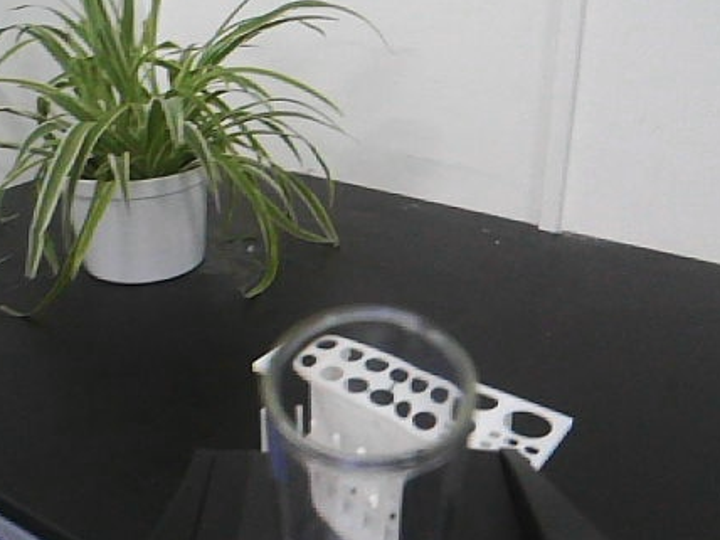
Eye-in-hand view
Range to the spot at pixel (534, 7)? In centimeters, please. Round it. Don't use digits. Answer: One hundred two centimetres
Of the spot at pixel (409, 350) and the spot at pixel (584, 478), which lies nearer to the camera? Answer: The spot at pixel (409, 350)
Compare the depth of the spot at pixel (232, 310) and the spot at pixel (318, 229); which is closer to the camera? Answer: The spot at pixel (232, 310)
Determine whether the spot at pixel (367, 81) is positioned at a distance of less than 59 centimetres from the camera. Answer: No
